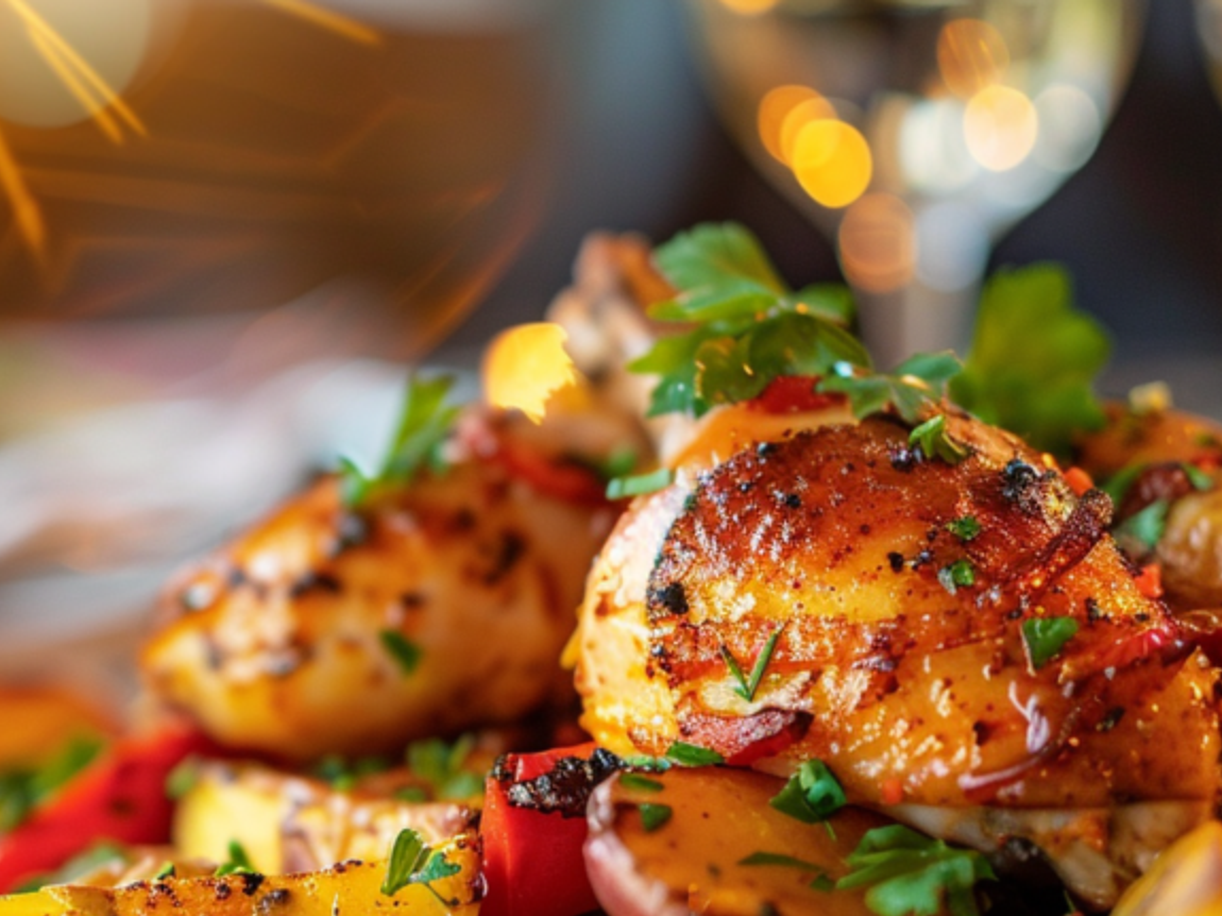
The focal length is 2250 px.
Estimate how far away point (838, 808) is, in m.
0.23
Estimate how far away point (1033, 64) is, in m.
0.44
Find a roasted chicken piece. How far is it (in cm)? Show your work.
Position in the image: (904, 636)
Edge pixels: (617, 532), (1216, 753)
Size in pixels = √((1216 - 617)² + (753 - 532)²) = 638 px
Actual size ≈ 6.7 cm
Distance from the camera = focal length · actual size / size in pixels = 2250 · 6.7 / 638 = 23.6 cm
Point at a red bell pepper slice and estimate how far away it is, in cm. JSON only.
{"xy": [86, 815], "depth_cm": 32.6}
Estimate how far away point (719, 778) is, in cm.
23.5
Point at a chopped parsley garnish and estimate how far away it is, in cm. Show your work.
Position in the image: (738, 324)
Edge pixels: (649, 313), (863, 347)
Size in pixels = √((863 - 649)² + (347 - 313)²) = 217 px
Actual size ≈ 2.6 cm
Distance from the camera = focal length · actual size / size in pixels = 2250 · 2.6 / 217 = 27.0 cm
